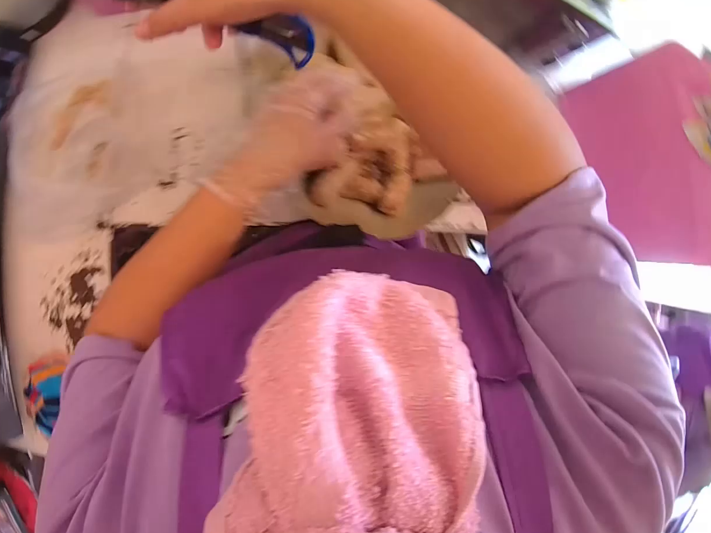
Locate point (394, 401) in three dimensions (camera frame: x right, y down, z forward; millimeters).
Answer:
(16, 49, 125)

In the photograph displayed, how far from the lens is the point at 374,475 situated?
10.9 cm

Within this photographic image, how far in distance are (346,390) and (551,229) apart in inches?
6.30

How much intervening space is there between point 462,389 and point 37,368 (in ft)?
1.87

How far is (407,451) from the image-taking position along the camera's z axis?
112 millimetres

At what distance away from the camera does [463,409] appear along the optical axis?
0.13 meters

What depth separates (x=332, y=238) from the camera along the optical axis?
0.35m

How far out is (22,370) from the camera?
15.39 inches

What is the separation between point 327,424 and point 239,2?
0.19 metres

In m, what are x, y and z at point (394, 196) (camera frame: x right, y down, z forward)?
(0.053, -0.092, 0.468)

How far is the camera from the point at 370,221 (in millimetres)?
462

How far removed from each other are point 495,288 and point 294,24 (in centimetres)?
21.7

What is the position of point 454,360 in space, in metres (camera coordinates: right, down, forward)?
(0.043, 0.039, 0.145)

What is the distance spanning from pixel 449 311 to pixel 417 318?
41 mm

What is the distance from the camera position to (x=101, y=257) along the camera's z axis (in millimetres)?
413

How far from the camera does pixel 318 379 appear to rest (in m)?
0.11

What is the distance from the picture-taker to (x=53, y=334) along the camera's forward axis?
0.40 m
